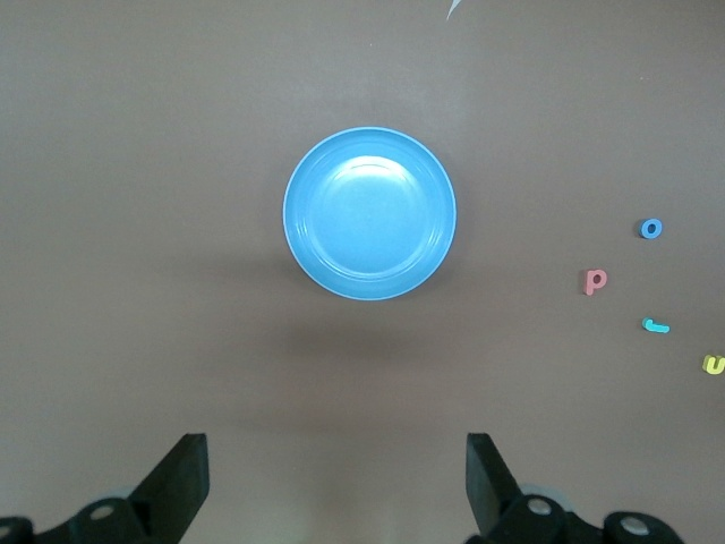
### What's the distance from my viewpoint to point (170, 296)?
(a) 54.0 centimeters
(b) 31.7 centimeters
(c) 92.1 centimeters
a

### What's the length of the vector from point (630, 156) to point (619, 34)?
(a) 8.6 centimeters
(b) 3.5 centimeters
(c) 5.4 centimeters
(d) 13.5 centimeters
d

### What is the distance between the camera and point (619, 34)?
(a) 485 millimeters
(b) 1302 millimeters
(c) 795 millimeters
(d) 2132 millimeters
a

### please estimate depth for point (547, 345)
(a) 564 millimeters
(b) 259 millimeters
a

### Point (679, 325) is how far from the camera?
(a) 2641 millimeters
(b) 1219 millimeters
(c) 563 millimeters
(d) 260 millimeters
c

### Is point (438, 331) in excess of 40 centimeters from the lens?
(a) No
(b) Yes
b

